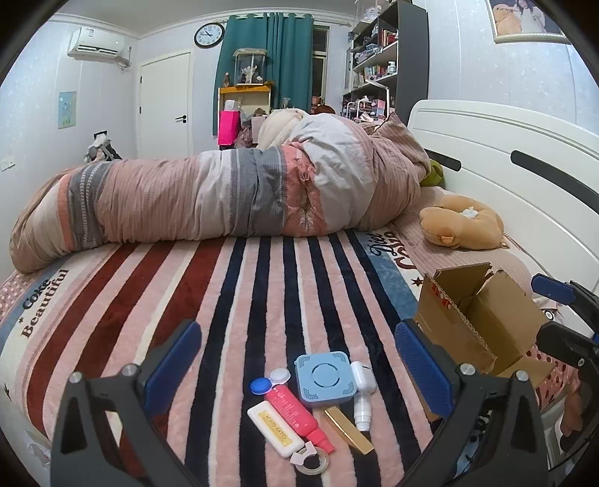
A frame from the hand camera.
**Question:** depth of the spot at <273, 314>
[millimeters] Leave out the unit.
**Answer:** 427

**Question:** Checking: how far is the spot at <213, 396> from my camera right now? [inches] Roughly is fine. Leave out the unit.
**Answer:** 11

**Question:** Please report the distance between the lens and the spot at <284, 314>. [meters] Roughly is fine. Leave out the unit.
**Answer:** 0.43

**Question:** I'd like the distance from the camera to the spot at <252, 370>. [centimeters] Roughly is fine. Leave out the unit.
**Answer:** 32

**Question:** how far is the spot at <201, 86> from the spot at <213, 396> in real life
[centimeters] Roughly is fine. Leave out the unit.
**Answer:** 330

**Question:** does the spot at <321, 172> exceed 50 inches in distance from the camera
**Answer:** no

